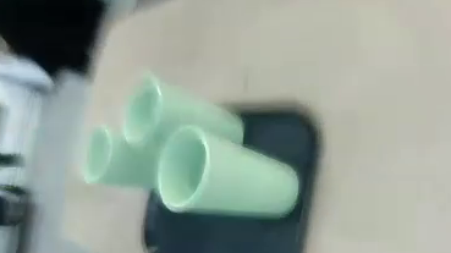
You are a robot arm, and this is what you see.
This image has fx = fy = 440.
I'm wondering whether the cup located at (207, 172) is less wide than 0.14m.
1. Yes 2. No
1. Yes
